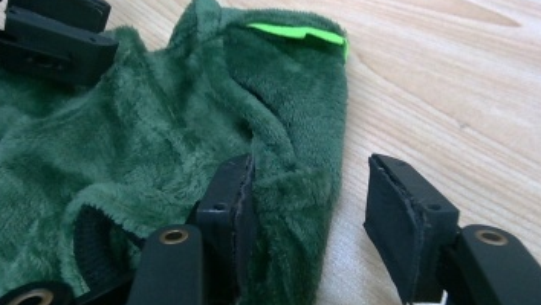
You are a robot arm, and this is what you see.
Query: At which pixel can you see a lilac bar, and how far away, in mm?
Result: I can't spot any lilac bar.
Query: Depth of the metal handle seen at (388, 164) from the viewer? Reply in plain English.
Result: I can't see the metal handle here.
Query: Depth estimate for the garment seen at (112, 153), please. Reply in plain English.
Result: The depth of the garment seen at (112, 153) is 122 millimeters.
Query: I want to know how far pixel (161, 40) is from the camera. Reply in plain English.
Result: The z-distance from the camera to pixel (161, 40) is 186 millimeters.
